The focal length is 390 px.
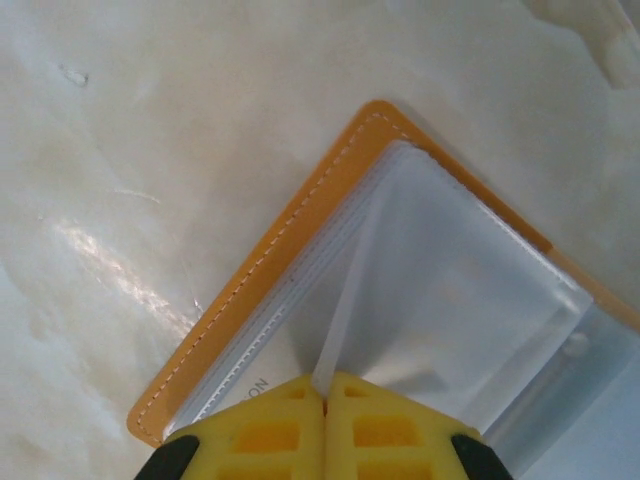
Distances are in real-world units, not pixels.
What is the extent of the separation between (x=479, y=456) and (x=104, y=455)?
3.92 inches

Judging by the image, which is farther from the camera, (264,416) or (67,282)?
(67,282)

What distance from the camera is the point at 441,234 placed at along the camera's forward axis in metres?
0.100

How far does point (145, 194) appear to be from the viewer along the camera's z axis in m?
0.100

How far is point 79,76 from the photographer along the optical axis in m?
0.097

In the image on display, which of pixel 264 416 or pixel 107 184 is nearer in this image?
pixel 264 416

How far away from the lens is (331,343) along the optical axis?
103 millimetres

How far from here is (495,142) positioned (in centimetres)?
9.9

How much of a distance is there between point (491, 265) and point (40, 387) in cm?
12.4

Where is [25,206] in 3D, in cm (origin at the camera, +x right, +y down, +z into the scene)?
(-7.5, -1.0, 10.0)

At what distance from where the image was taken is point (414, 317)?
102mm

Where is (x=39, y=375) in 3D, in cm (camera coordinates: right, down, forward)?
(-7.5, 3.5, 10.4)

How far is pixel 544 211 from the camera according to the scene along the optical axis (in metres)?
0.101

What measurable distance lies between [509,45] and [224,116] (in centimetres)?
7.3

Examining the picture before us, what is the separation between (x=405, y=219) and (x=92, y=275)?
0.082 meters

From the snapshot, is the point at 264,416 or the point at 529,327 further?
the point at 529,327

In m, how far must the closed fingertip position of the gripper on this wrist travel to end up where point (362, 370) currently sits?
0.015

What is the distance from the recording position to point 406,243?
100 mm

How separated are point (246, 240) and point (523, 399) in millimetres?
86

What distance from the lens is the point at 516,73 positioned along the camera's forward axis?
97mm

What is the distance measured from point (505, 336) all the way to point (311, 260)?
5.5 centimetres

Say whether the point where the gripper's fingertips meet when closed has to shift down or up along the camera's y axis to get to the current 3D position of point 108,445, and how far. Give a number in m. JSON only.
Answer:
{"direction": "down", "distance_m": 0.020}

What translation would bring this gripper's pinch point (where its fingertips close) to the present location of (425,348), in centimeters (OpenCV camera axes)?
(2.7, -0.8, 1.0)

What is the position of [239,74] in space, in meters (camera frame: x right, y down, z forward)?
(-0.020, -0.042, 0.097)

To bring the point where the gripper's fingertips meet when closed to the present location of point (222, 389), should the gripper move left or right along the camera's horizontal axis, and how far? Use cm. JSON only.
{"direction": "left", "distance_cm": 2.7}
